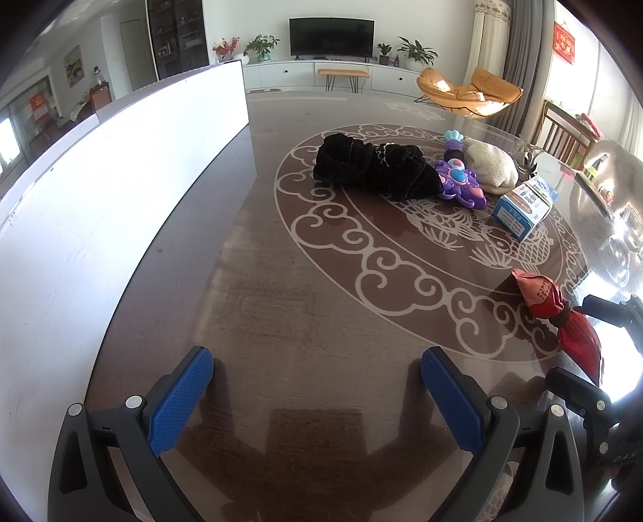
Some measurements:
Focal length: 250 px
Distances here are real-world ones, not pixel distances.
The spot at x=237, y=394 and the spot at x=254, y=123 are 332 mm apart.
The camera is separated from the spot at x=242, y=133 by 269 mm.
The spot at x=302, y=254 lies at roughly 149 mm from the camera.
